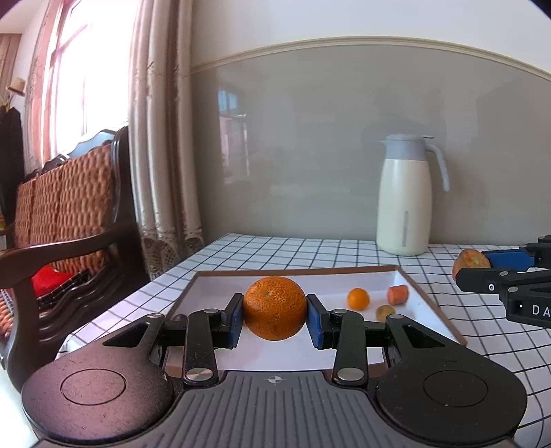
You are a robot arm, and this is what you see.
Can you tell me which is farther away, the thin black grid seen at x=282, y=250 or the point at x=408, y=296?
The thin black grid seen at x=282, y=250
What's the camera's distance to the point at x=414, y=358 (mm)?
63 millimeters
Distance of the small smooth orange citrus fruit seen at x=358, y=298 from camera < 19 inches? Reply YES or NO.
YES
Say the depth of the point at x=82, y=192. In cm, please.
79 centimeters
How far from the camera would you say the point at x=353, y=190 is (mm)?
659 millimeters
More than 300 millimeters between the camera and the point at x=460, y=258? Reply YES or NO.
NO
